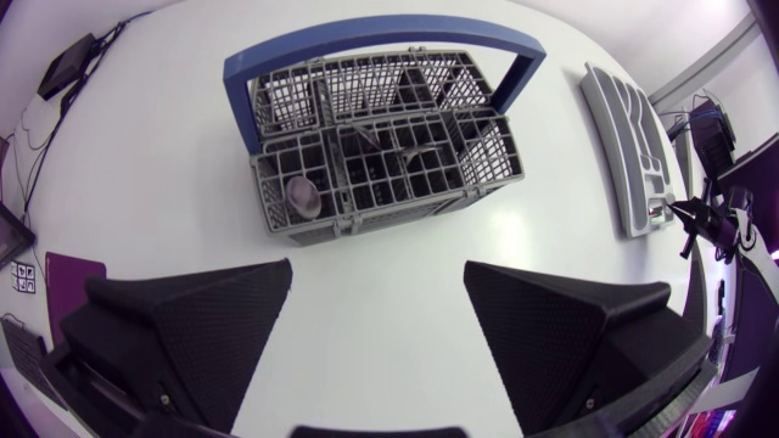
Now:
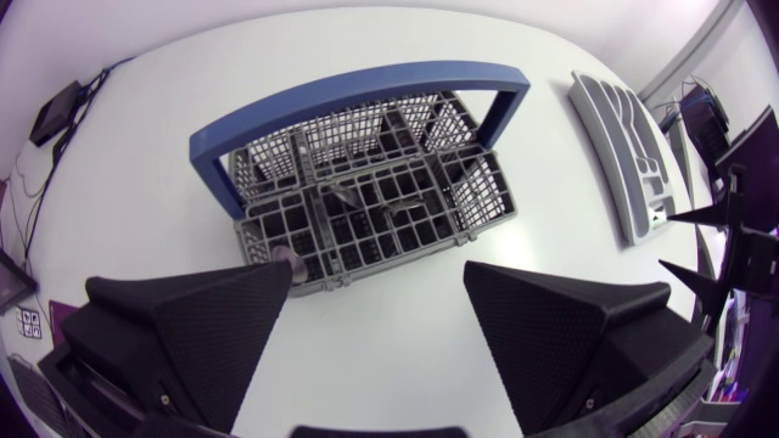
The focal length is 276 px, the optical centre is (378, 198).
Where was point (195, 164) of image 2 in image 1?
[227, 85]
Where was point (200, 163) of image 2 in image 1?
[232, 84]
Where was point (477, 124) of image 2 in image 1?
[492, 90]
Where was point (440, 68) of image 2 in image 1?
[466, 24]
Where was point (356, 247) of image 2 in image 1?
[369, 188]
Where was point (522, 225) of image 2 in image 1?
[526, 199]
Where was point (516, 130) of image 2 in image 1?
[527, 109]
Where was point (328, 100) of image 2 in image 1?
[362, 34]
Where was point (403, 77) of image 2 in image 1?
[432, 25]
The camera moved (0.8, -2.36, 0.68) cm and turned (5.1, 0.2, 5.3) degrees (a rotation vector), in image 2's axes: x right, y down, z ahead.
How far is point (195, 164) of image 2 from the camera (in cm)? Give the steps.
Match in image 1: (227, 85)
Lens distortion: too large to triangulate
Depth by eye ≈ 11.5 cm
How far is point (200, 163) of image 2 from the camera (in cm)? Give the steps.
Match in image 1: (232, 84)
Lens distortion: too large to triangulate
Depth by eye ≈ 11.6 cm
